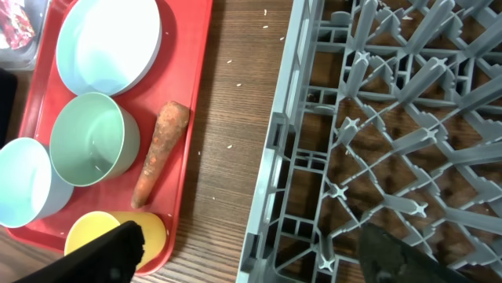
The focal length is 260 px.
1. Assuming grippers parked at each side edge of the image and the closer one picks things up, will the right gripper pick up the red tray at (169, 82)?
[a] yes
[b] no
b
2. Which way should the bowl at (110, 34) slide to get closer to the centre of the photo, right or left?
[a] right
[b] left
a
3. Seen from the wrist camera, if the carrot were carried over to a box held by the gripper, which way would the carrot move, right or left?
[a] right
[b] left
a
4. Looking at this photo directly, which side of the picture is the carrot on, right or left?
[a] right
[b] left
b
